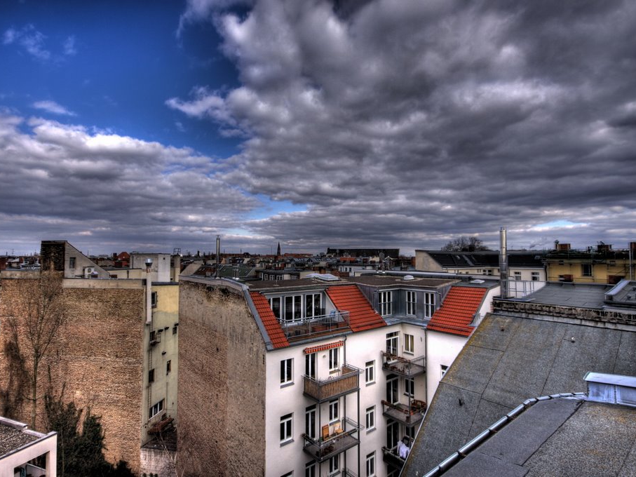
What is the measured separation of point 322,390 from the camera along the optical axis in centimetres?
1455

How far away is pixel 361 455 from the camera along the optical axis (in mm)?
17731

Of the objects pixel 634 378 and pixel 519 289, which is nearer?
pixel 634 378

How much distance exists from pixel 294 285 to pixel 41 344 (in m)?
19.8

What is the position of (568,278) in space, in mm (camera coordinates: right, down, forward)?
(24427, 4012, 32639)

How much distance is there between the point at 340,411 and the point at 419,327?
6.54 meters

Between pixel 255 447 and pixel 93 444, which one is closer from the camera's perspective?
pixel 255 447

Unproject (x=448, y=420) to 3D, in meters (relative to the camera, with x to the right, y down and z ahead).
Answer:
(3.81, 5.36, 9.64)

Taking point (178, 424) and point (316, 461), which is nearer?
point (316, 461)

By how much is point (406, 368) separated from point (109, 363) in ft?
65.3

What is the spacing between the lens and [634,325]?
1006cm

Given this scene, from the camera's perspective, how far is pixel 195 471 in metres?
18.7

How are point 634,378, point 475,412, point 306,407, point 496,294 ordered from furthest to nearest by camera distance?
point 496,294 → point 306,407 → point 475,412 → point 634,378

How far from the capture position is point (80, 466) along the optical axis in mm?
21096

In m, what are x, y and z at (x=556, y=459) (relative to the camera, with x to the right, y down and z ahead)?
(3.64, 3.38, 5.09)

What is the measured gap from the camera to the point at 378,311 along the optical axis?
20.0 meters

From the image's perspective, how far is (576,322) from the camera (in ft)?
36.4

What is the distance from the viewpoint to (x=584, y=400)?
23.5 ft

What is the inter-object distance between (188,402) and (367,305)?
1268 cm

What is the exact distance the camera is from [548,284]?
2171 cm

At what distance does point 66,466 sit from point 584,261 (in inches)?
2022

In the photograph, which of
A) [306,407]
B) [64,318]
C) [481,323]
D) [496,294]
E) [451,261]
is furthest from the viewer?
[451,261]

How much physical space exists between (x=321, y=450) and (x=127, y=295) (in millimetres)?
16463
